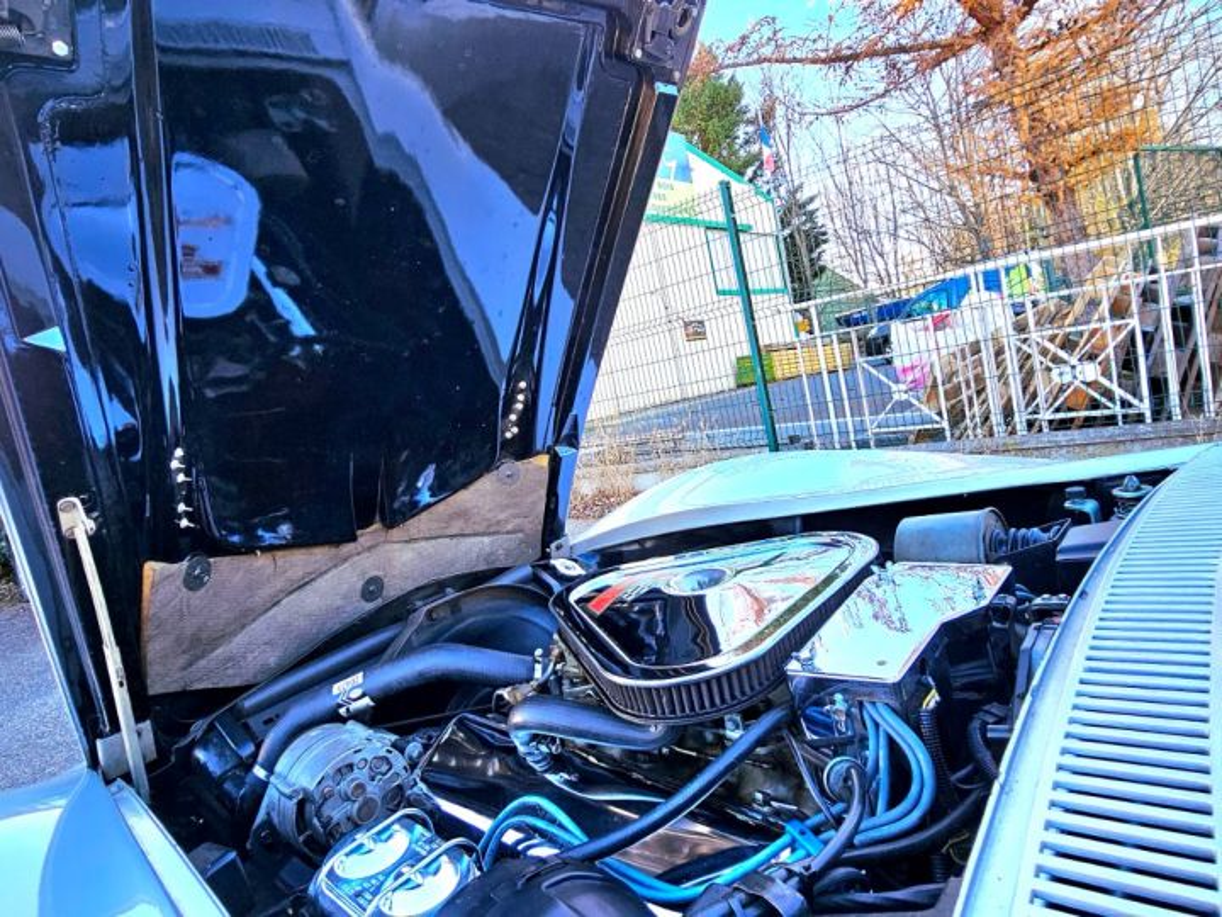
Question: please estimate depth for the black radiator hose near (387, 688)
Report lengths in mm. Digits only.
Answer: 1319

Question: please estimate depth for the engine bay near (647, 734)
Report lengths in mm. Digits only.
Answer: 1104

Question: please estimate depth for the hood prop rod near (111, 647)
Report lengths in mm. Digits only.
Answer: 1164

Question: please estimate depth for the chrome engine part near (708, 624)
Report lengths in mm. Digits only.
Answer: 1119

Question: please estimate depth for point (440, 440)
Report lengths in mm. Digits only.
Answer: 1436

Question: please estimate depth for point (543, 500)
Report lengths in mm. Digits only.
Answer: 1600

